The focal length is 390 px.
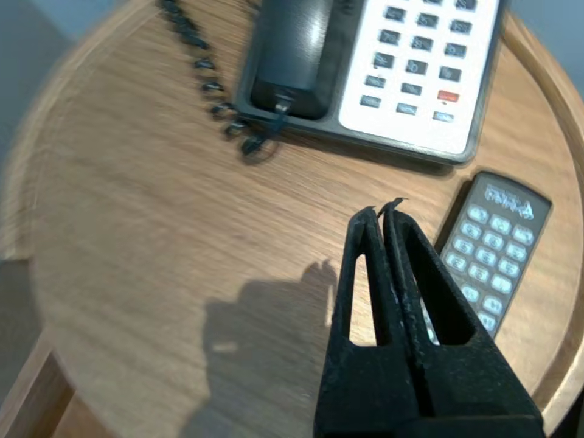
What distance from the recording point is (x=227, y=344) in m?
0.24

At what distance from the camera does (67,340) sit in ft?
0.82

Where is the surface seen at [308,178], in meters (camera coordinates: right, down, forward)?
(0.012, -0.027, 0.265)

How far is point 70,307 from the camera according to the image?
255 mm

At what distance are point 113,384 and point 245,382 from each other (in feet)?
0.27

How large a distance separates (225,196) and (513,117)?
0.672ft

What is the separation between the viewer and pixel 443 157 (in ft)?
0.69

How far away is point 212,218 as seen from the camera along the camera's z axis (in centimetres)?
26.2

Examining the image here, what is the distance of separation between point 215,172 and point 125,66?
0.350 feet

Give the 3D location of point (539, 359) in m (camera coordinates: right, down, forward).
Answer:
(0.151, 0.086, 0.227)

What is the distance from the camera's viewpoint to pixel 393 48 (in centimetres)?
21.5

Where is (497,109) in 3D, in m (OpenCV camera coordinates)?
(0.142, -0.076, 0.261)

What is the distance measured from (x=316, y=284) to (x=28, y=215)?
202 millimetres

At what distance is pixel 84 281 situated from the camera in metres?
0.26

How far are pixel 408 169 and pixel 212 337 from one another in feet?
0.55

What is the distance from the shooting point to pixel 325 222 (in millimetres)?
257

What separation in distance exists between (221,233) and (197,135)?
0.07m

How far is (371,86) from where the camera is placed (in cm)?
21.7
